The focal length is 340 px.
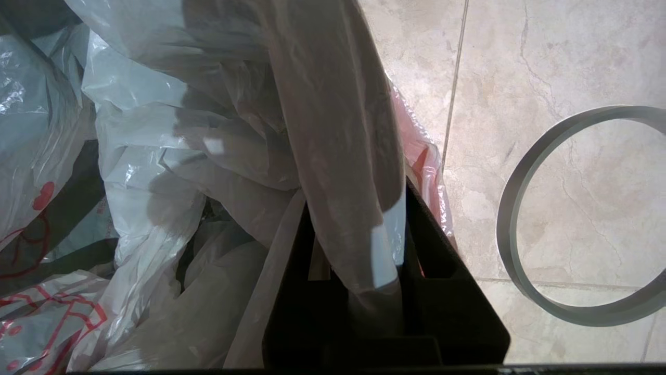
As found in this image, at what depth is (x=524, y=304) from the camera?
34.7 cm

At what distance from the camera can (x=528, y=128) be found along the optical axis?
316 millimetres

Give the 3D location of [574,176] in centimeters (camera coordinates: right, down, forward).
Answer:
(23.3, -1.1, 32.0)

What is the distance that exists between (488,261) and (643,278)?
0.526 ft

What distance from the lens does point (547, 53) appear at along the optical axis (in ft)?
1.005

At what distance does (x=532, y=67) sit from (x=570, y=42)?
42 mm

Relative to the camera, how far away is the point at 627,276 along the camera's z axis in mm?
336

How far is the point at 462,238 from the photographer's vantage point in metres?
0.331

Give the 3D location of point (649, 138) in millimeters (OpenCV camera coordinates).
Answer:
(305, -48, 320)

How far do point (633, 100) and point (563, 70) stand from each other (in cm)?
7.5

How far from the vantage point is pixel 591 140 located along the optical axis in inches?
12.44

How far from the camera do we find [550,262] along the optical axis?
331 mm

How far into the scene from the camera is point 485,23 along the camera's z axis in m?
0.300

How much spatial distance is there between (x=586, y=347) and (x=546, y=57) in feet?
0.990
